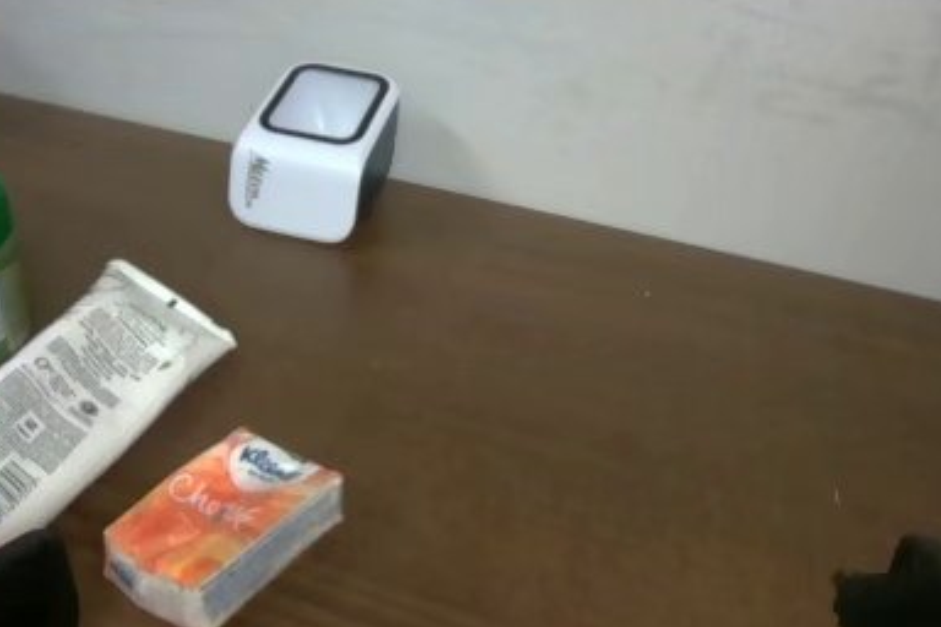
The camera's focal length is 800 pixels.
**Is the gripper going to be short of the orange tissue pack seen at (226, 520) even after moving 340 millimetres in the direction it points? Yes or no?**
No

**sideways move needed to align with the orange tissue pack seen at (226, 520)?**
About 88 millimetres to the left.

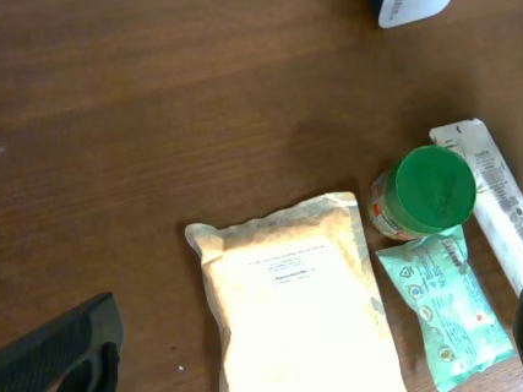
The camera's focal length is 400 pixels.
**Is the gripper going to be short of the teal pouch seen at (468, 344) even after moving 380 millimetres in the direction it points? Yes or no?**
No

**sideways move needed to align with the packet seen at (290, 283)?**
About 24 millimetres to the left.

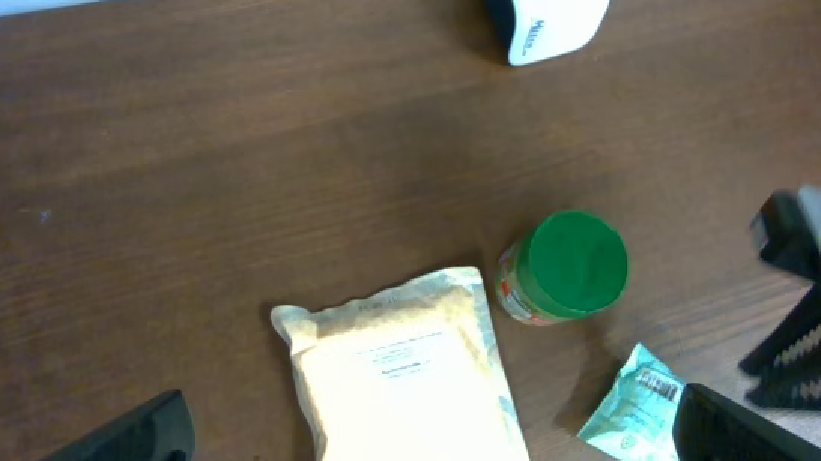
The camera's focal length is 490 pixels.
**Is the gripper going to be short of the teal pouch seen at (627, 430) even after moving 400 millimetres in the direction it points? Yes or no?**
No

**sideways move needed to align with the teal pouch seen at (627, 430)?**
About 129 millimetres to the right.

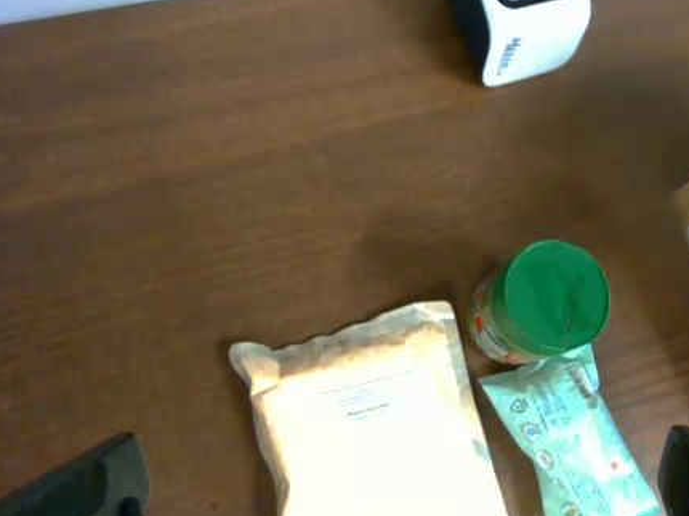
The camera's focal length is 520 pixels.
**Is the gripper going to be short of the teal pouch seen at (600, 500) even after moving 210 millimetres in the direction it points? Yes or no?**
No

**sideways move needed to align with the packet seen at (367, 420)?**
About 24 millimetres to the left.

